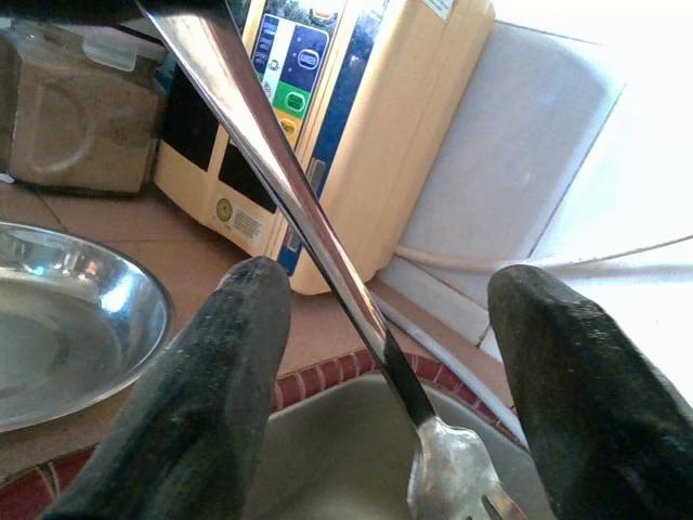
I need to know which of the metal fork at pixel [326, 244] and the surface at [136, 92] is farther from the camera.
surface at [136, 92]
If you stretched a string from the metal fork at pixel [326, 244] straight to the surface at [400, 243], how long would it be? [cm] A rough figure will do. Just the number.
37
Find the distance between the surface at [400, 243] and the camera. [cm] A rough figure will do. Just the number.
45
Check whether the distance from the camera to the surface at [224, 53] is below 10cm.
yes
